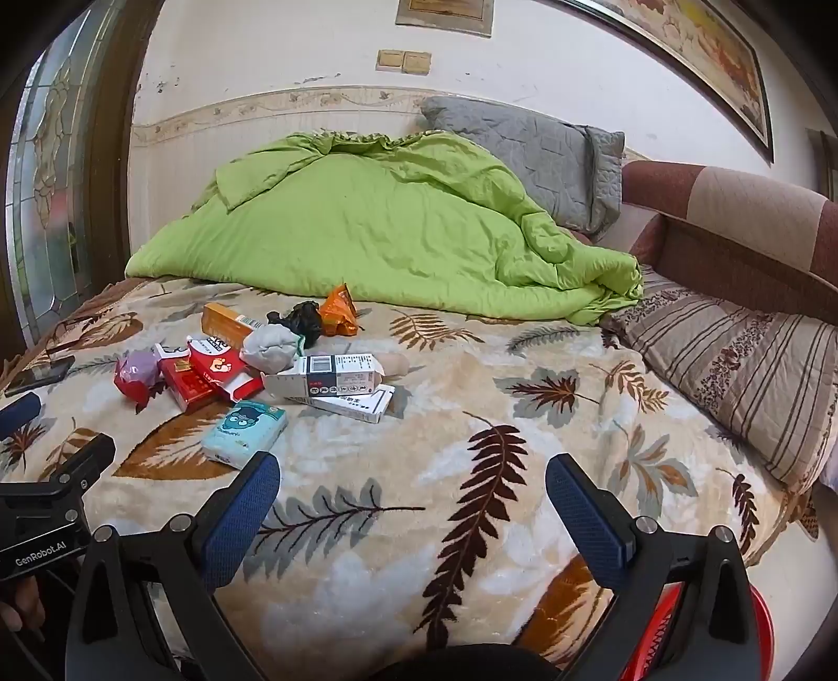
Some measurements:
the small box at (327, 374) - width: 4.1 cm.
the small box at (327, 374) longest visible dimension: 12.1 cm.
foreground pick, the small box at (327, 374) vs the leaf-patterned fleece bed blanket at (408, 533): The leaf-patterned fleece bed blanket.
the green quilt at (420, 221) depth: 68.2 cm.
